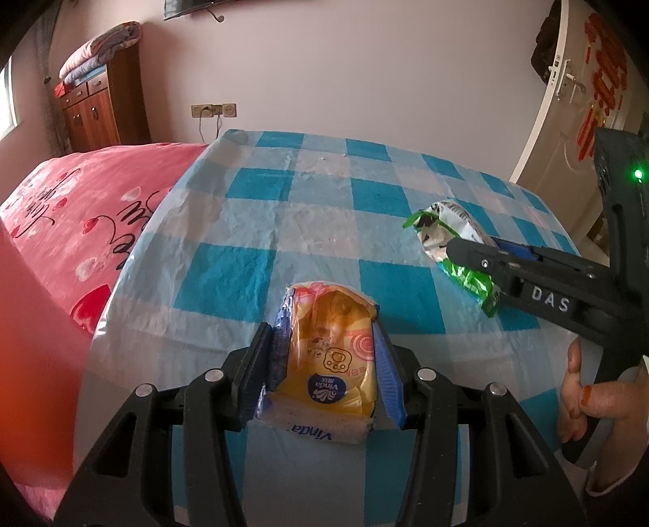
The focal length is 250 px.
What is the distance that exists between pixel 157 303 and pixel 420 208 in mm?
249

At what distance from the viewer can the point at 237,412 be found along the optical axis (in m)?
0.062

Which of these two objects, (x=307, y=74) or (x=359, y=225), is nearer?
(x=359, y=225)

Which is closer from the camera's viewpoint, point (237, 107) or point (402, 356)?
point (402, 356)

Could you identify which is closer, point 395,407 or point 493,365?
point 395,407

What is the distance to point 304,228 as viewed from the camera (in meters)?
0.198

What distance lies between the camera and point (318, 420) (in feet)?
0.277

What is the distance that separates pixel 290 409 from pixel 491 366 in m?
0.141

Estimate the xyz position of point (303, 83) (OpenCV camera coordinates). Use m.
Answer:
(-0.098, -0.965, 1.069)

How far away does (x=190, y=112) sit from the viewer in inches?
48.84

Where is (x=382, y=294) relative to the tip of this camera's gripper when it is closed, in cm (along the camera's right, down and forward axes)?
(4.2, -1.4, 3.4)

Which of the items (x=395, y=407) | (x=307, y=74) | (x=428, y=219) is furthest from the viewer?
(x=307, y=74)

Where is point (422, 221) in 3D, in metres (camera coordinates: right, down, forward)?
(0.077, -0.033, 0.178)

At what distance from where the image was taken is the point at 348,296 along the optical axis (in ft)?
0.388

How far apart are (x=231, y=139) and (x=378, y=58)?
1.122 m

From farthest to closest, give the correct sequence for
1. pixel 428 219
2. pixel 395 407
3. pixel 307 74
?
pixel 307 74, pixel 428 219, pixel 395 407

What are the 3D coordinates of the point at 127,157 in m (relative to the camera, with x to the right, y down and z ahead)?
(-0.539, -0.297, 0.486)

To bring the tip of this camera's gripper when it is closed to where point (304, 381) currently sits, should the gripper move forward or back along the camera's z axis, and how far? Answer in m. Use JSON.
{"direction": "back", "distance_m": 0.038}

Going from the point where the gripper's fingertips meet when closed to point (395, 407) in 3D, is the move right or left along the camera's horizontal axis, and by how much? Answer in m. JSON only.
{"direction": "right", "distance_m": 0.024}

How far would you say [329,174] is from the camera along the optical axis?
0.258 m

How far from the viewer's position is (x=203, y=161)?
237 mm

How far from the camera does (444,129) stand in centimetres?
109.2

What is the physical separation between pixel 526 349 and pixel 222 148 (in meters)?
0.379

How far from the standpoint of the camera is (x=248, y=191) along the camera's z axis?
22.2 cm

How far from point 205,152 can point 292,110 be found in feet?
3.945

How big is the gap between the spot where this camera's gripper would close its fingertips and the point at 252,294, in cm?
5.2

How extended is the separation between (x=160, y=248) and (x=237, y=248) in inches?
2.47
